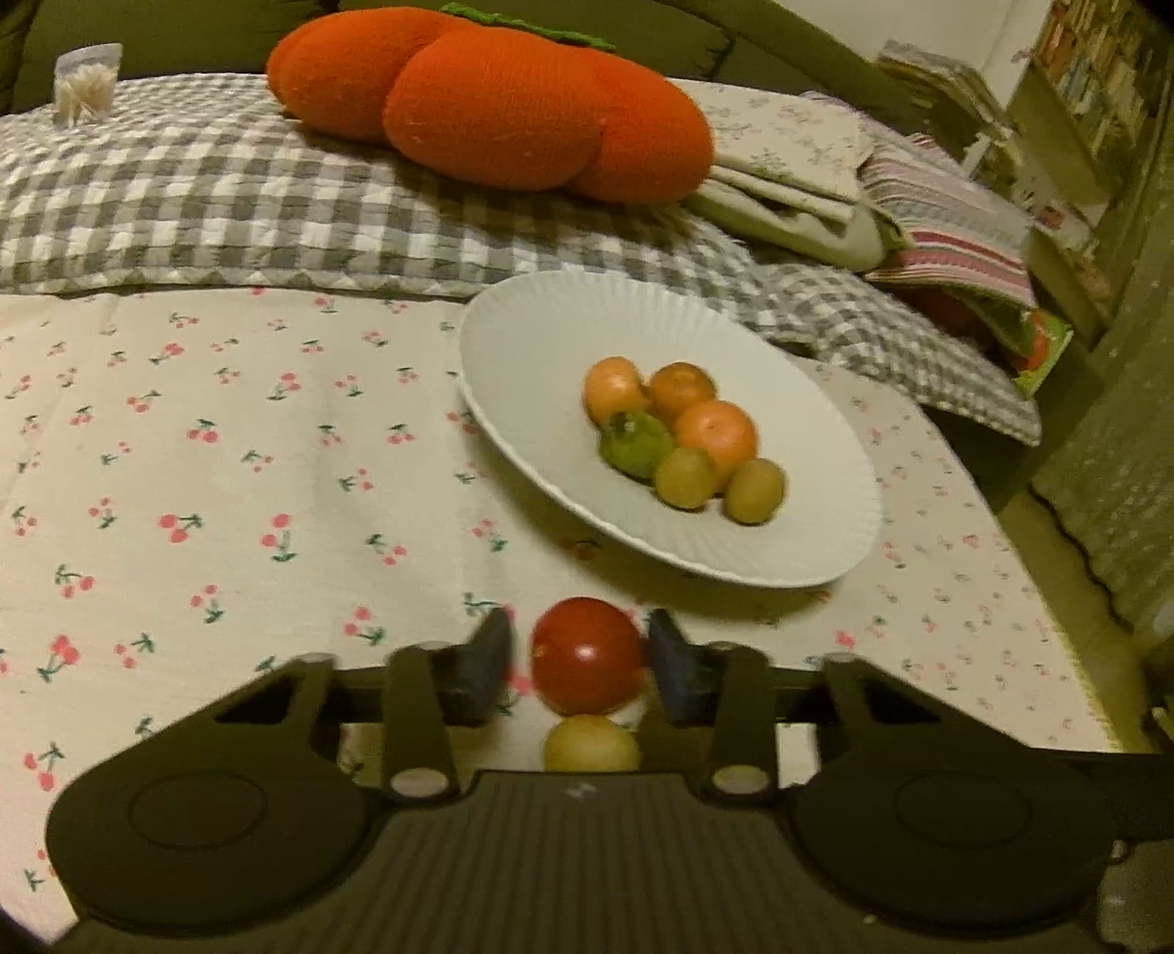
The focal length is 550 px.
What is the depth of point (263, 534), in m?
0.163
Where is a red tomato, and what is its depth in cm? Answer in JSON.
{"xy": [585, 647], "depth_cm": 15.2}
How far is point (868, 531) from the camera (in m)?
0.219
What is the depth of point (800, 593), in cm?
23.2
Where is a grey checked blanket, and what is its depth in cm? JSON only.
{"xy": [197, 183], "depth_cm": 21.7}
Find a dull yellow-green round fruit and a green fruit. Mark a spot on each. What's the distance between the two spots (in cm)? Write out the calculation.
Dull yellow-green round fruit: at (756, 488), depth ~ 21.6 cm
Green fruit: at (633, 442), depth ~ 22.7 cm
Difference in the image plane ~ 5.3 cm
Depth difference = 22.7 - 21.6 = 1.1 cm
Straight-line distance = sqrt(difference in the image plane**2 + depth difference**2) = sqrt(5.3**2 + 1.1**2) = 5.4 cm
